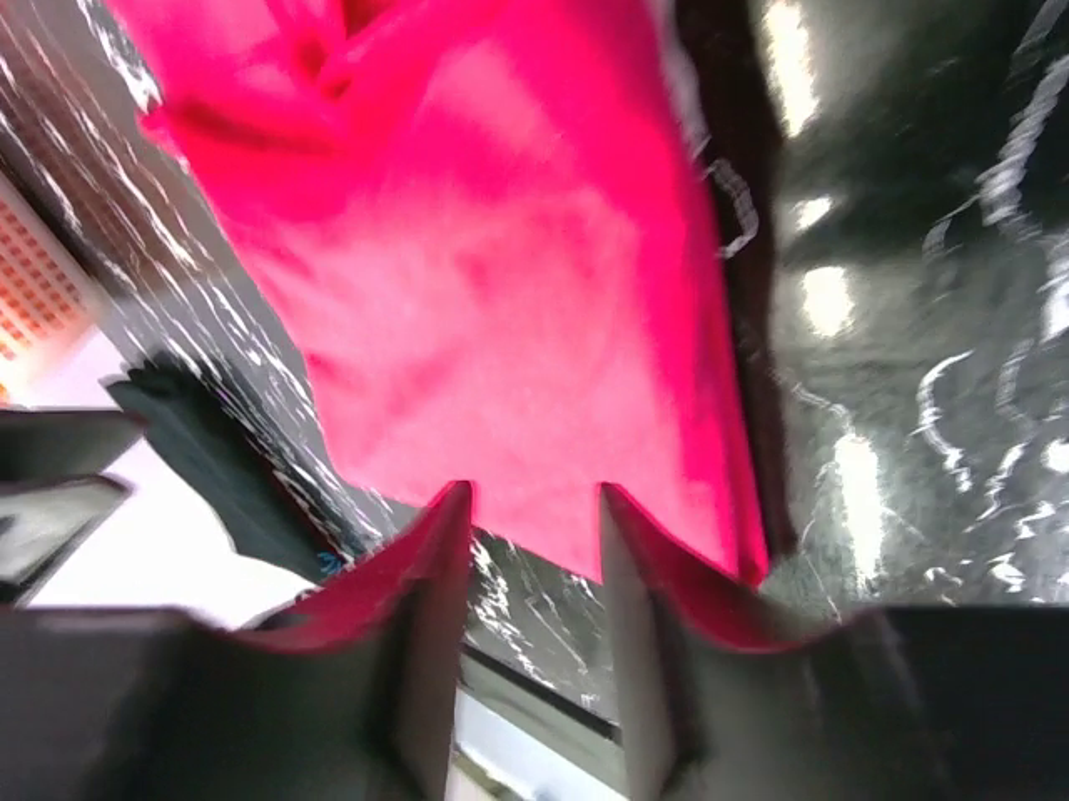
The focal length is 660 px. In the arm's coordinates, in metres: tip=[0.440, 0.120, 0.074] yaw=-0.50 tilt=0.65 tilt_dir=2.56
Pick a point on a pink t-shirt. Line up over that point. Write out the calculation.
Pink t-shirt: at (485, 284)
Where the gripper would land: (648, 369)
Error right in the picture ≈ -0.055 m
Error up in the picture ≈ 0.005 m
Picture right, in the arm's axes = (cos(yaw), sin(yaw)) = (cos(-0.50), sin(-0.50)) = (0.878, -0.479)
Picture up, in the arm's axes = (-sin(yaw), cos(yaw)) = (0.479, 0.878)
Move = error right · picture right + error up · picture up = -0.055 · (0.878, -0.479) + 0.005 · (0.479, 0.878) = (-0.046, 0.031) m
New position = tip + move = (0.440, 0.120) + (-0.046, 0.031) = (0.394, 0.151) m
Length of the move = √((-0.046)² + 0.031²) = 0.055 m
Lined up to begin with (within 0.02 m)? 0.055 ≥ 0.02, so no
